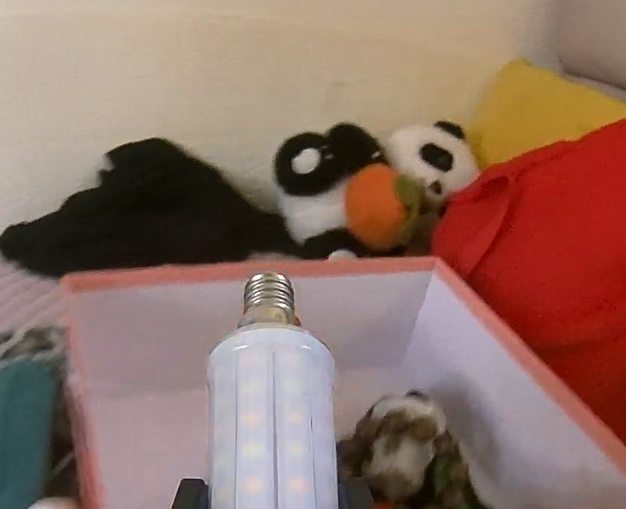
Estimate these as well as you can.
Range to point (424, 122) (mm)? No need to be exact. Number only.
864

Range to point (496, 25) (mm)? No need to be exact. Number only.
820

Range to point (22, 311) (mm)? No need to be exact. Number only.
502

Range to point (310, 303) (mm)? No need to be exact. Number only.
459

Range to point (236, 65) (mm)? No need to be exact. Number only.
695

